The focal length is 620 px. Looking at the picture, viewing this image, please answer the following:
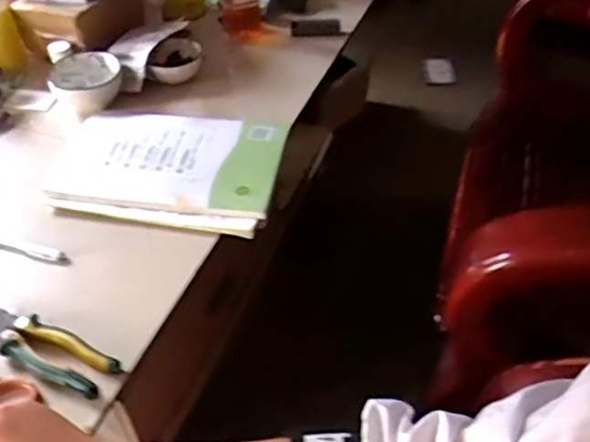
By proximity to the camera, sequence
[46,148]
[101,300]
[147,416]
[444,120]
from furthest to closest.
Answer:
[444,120]
[147,416]
[46,148]
[101,300]

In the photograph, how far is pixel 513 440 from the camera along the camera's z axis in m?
0.343

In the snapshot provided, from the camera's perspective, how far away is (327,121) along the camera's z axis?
5.207ft

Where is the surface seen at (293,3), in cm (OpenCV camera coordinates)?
(-0.3, -41.3, 120.1)

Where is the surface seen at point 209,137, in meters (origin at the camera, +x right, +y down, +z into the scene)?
(-0.122, -0.118, 0.890)

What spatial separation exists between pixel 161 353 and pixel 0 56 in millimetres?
559

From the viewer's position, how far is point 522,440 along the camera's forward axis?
1.109 ft

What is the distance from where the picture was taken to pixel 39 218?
788 mm

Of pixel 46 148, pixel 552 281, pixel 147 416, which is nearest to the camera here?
pixel 552 281

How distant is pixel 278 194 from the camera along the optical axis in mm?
1333

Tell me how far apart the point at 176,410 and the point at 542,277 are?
685 mm

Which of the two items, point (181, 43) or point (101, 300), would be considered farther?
point (181, 43)

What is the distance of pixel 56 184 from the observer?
82.8 cm

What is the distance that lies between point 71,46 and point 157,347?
50.3cm

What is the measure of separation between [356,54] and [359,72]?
15.0 cm

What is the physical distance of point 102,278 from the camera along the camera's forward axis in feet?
2.399

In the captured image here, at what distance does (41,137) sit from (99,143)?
4.78 inches

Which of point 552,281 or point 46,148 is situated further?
point 46,148

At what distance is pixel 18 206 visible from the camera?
802 millimetres

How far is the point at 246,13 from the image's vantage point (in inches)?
44.72

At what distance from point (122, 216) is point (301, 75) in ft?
1.405

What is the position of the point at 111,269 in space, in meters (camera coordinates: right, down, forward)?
(-0.219, 0.058, 0.742)

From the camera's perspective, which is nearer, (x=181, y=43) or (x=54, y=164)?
(x=54, y=164)
